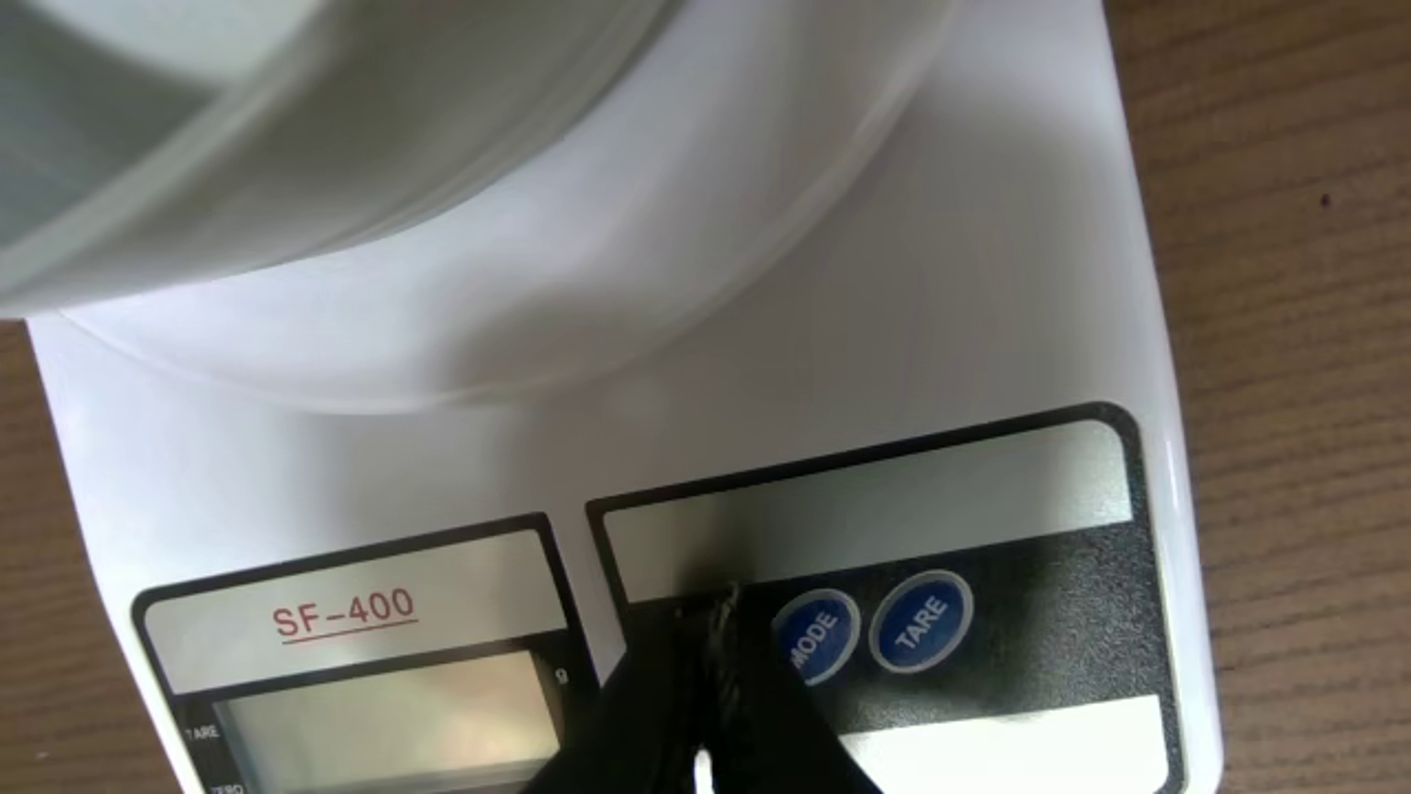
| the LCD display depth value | 105 millimeters |
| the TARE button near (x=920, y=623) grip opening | 15 millimeters |
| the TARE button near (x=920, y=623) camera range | 91 millimeters |
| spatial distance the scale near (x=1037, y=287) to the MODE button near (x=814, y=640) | 52 millimeters |
